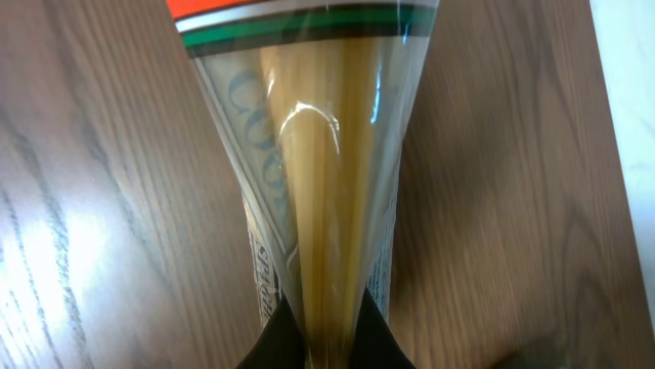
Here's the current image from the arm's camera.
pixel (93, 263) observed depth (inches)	9.7
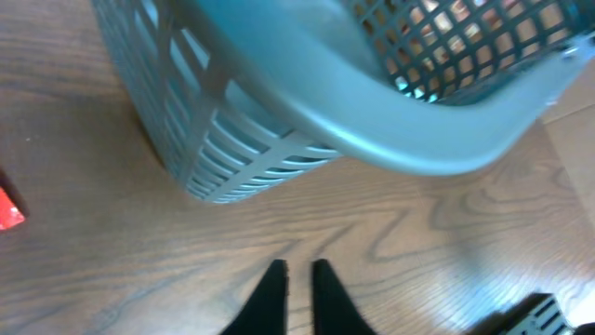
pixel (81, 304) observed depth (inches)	9.5
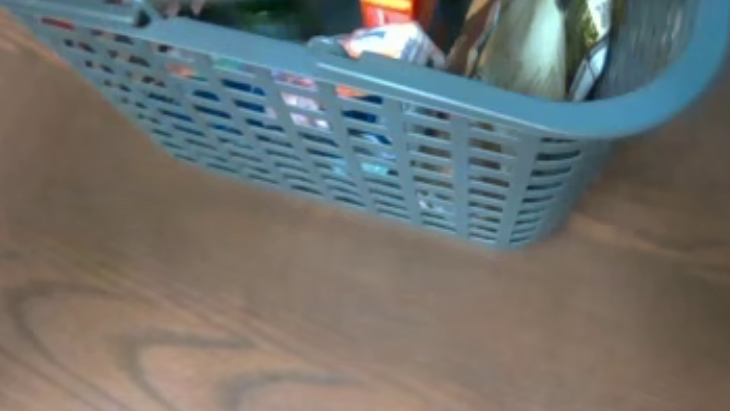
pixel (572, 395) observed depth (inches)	19.6
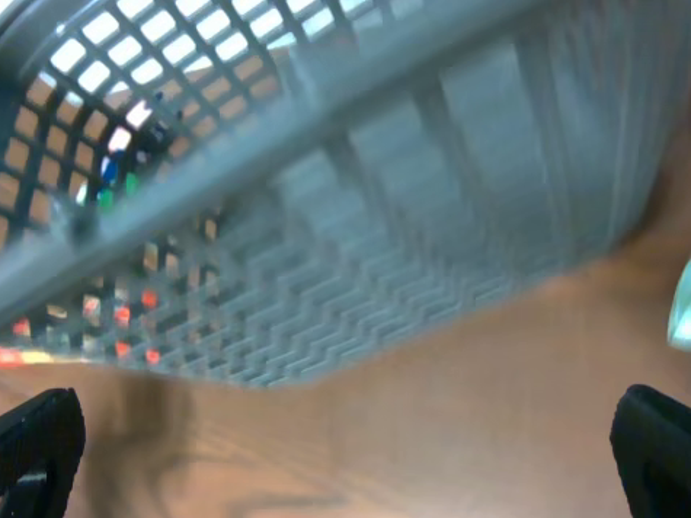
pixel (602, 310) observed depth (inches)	12.8
